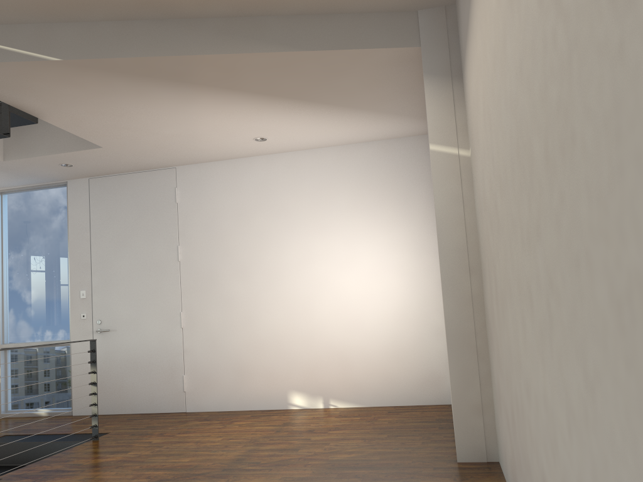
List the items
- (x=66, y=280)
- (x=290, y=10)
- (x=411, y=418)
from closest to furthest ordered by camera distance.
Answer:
1. (x=290, y=10)
2. (x=411, y=418)
3. (x=66, y=280)

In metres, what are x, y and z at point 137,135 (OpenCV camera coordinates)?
(-1.38, -0.90, 4.17)

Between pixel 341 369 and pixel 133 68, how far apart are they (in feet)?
9.13

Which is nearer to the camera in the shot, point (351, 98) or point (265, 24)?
point (265, 24)

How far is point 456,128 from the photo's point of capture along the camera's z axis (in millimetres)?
2953

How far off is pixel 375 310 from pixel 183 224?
189 cm

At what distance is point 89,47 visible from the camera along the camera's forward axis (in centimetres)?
292

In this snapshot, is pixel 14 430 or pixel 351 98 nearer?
pixel 351 98

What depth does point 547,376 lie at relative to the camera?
1219 mm

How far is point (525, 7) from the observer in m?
1.11

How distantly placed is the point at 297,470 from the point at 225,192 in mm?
2777

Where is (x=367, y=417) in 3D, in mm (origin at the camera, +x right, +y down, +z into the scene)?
(342, 1196, 4121)

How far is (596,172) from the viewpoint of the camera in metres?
0.73

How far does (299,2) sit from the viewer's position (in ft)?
9.46

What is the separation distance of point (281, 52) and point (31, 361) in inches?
160

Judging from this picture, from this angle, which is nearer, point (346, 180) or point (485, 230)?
point (485, 230)

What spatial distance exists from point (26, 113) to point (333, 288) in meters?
2.59

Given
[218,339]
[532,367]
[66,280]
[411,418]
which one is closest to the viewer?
[532,367]

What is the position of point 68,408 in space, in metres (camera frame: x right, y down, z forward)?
(-2.37, 1.43, 5.21)

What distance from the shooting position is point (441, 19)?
3.01 meters

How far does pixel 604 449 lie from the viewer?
2.66 ft

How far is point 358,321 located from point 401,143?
1.52m

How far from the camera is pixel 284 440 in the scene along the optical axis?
3.55 m
